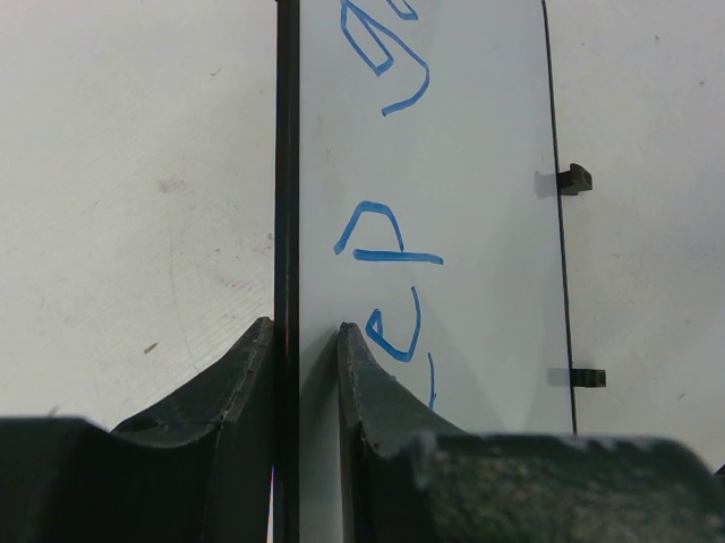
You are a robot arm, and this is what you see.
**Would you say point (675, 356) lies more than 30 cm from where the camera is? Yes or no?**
yes

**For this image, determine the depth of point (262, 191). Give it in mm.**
388 mm

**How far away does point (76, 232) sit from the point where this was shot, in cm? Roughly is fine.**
37 cm

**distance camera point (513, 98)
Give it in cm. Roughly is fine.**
34 cm

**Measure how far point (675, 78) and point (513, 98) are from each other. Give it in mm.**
185 mm

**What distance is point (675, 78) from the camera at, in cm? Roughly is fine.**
43 cm

